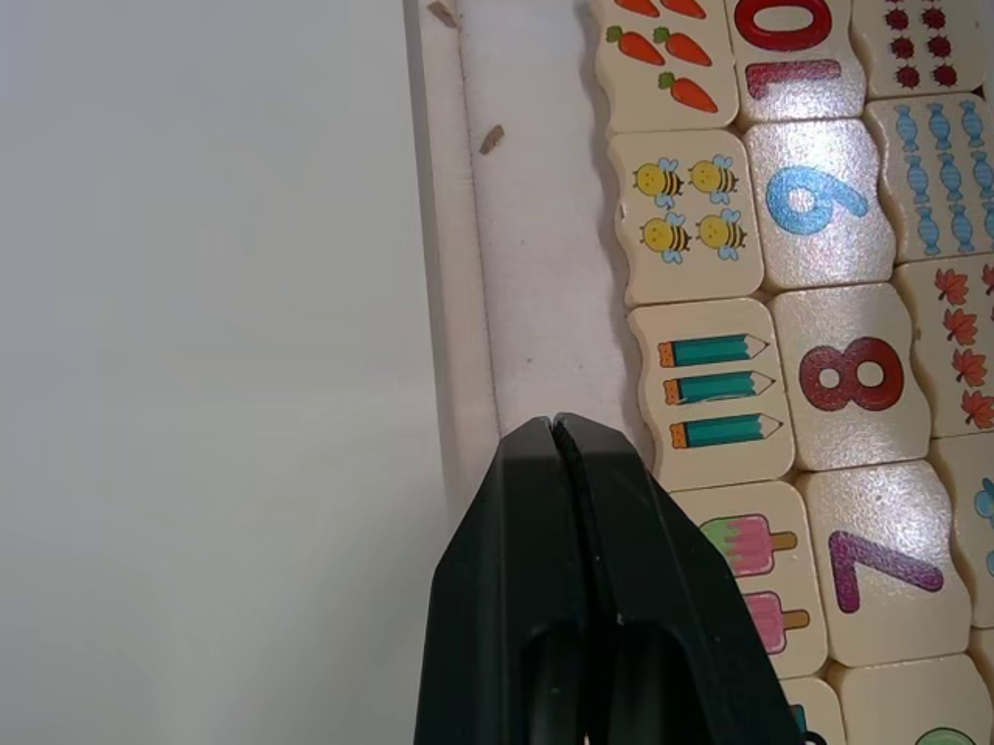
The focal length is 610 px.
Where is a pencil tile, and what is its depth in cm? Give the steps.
Location: (715, 385)
Endpoints: (700, 302), (725, 485)
Apparent size = √((725 − 700)² + (485 − 302)²) = 185 px
Real size ≈ 3.5 cm
Distance = focal length × real size ÷ apparent size = 610 × 3.5 ÷ 185 = 11.5 cm
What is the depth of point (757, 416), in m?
0.116
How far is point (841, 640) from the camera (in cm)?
11.0
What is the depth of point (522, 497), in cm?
7.1
